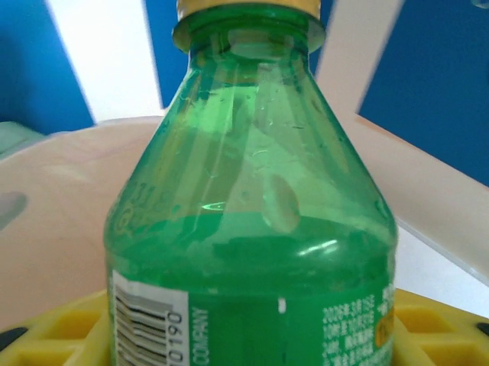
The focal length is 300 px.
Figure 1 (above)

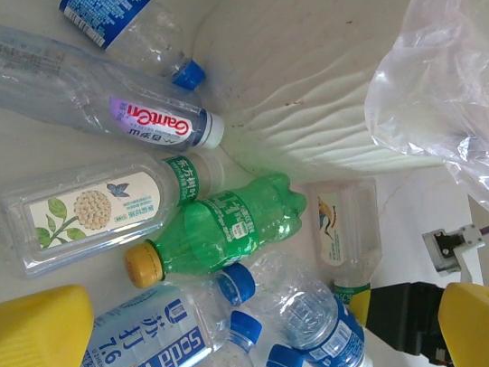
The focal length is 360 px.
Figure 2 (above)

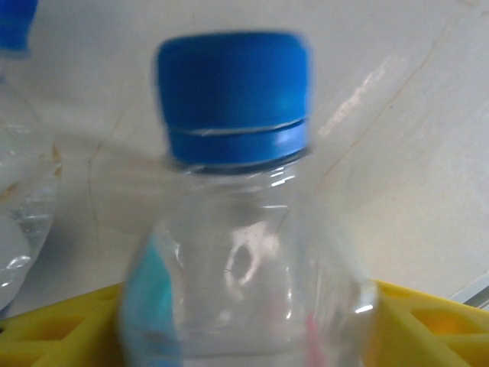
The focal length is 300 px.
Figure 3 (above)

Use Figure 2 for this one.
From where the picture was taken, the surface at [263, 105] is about 26.7 cm away.
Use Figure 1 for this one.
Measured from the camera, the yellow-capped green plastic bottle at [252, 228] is 5.5 cm away.
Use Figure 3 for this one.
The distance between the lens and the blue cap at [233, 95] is 7.5 cm.
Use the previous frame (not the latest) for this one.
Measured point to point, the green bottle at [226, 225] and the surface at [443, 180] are 48.7 cm apart.
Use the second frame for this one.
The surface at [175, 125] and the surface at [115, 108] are 4.4 cm apart.
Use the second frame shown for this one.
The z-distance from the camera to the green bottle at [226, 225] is 27.0 cm.
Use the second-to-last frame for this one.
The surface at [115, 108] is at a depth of 24.6 cm.
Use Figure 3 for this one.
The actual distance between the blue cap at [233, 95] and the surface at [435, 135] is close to 7.0 cm.
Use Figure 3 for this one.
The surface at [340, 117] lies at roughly 9.3 cm from the camera.
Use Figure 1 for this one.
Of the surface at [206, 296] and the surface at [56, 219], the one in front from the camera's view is the surface at [206, 296].
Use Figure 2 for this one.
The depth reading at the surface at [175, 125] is 26.8 cm.
